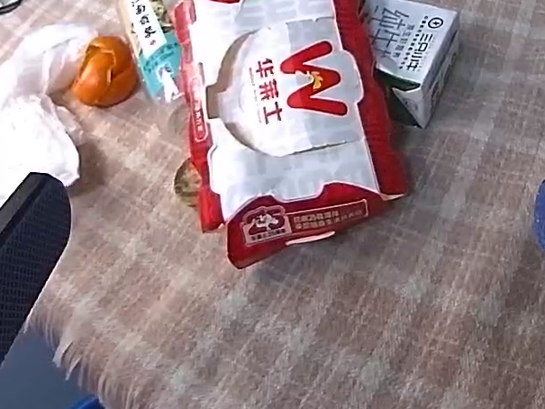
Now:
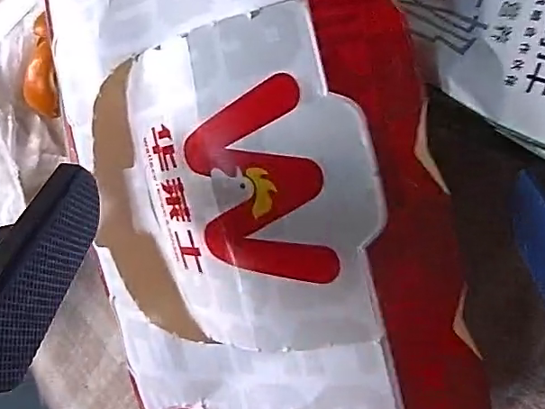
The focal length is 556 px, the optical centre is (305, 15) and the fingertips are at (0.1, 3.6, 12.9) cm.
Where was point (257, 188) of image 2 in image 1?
[315, 79]
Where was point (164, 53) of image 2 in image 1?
[271, 30]
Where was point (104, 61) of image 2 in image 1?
[236, 32]
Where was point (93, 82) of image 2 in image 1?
[225, 41]
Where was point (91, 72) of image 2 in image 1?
[225, 37]
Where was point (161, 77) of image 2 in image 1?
[268, 40]
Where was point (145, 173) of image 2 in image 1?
[241, 87]
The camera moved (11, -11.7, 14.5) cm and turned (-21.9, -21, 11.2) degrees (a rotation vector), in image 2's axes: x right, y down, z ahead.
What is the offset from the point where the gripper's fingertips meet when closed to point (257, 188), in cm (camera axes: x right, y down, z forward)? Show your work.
Match in image 1: (315, 79)
Lens distortion: small
With the camera's turn undone = (315, 79) rotated by (21.9, 21, -11.2) degrees = (527, -168)
Parallax in y = -168 − 188 = -356 px
Pixels from centre = -168 − 15 = -183 px
Depth = (focal length × move down − pixels from centre × move ahead) ÷ parallax = (556 × (-11.7) − (-183) × 14.5) ÷ (-356) = (-6505.2 − (-2653.5)) ÷ (-356) = -3851.7 ÷ (-356) = 10.8 cm
Right of the camera ≈ -1.0 cm
Down from the camera ≈ 3.5 cm
From the fingertips = (right, down, depth) − fingertips = (-1.0, 3.5, 10.8) − (0.1, 3.6, 12.9) = (-1.1, -0.1, -2.1) cm
Between the fingers? yes
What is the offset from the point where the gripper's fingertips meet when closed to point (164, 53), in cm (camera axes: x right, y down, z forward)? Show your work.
Match in image 1: (271, 30)
Lens distortion: small
With the camera's turn undone = (271, 30) rotated by (21.9, 21, -11.2) degrees = (468, -212)
Parallax in x = 468 − 164 = 304 px
Pixels from centre = 468 − 305 = 163 px
Depth = (focal length × move right − pixels from centre × move ahead) ÷ parallax = (556 × 11 − 163 × 14.5) ÷ 304 = (6116 − 2363.5) ÷ 304 = 3752.5 ÷ 304 = 12.3 cm
Right of the camera = (x − centre x) × depth ÷ focal length = (164 − 305) × 12.3 ÷ 556 = -3.1 cm
Down from the camera = (y − centre y) × depth ÷ focal length = (53 − 15) × 12.3 ÷ 556 = 0.8 cm
From the fingertips = (right, down, depth) − fingertips = (-3.1, 0.8, 12.3) − (0.1, 3.6, 12.9) = (-3.2, -2.8, -0.6) cm
Between the fingers? no
